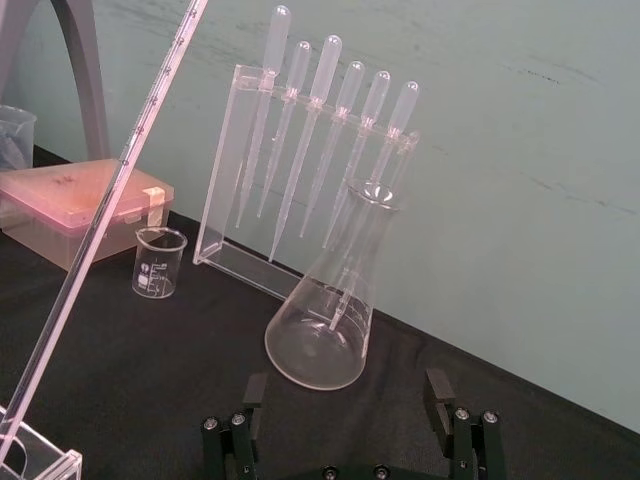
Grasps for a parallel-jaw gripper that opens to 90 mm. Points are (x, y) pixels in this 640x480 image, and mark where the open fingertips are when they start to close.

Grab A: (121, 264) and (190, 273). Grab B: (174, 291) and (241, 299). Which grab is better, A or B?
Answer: A

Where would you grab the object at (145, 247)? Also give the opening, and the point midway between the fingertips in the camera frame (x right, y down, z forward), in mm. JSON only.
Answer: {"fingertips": [[119, 262], [193, 271]], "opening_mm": 60, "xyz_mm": [-142, 18, 335]}

